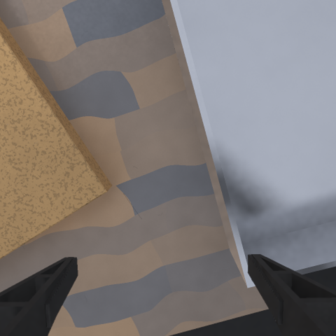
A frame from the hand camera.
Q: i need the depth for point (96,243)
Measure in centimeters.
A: 24.8 centimetres.
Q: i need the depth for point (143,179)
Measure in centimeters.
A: 24.0 centimetres.
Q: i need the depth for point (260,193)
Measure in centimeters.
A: 23.9 centimetres.
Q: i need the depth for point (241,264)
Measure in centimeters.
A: 19.3 centimetres.
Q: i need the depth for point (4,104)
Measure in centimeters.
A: 20.9 centimetres.
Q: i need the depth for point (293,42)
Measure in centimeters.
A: 22.3 centimetres.
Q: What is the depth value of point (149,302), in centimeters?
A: 25.6 centimetres.
